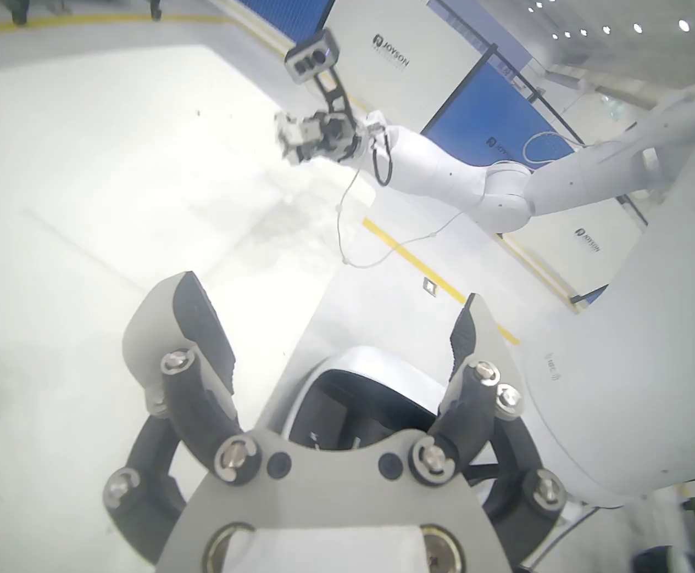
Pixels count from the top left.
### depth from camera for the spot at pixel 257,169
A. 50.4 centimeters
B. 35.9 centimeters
A

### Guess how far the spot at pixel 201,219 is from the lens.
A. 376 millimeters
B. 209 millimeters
A

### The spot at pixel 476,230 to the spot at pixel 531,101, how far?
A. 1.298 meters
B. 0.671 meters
A

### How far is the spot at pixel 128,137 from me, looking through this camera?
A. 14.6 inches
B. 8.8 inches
A

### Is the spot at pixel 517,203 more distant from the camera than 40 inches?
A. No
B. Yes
A

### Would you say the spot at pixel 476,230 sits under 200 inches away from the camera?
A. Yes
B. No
A

